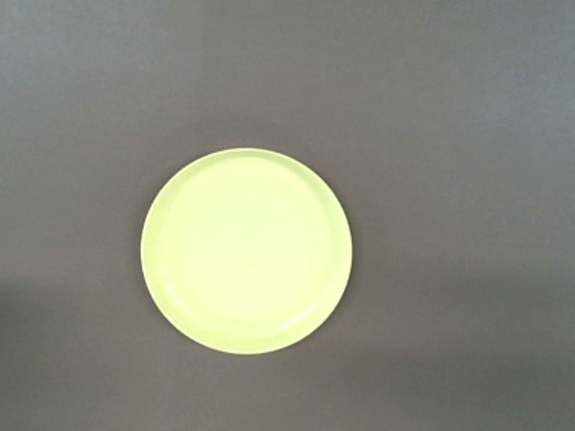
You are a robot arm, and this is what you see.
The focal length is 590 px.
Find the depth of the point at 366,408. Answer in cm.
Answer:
56.5 cm
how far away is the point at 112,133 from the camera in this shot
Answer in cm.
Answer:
52.2 cm
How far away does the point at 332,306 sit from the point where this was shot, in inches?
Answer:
21.0 in
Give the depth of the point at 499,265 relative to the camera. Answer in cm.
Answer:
55.0 cm
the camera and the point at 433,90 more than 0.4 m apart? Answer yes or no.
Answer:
yes
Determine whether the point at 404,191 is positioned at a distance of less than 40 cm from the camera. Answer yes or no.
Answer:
no
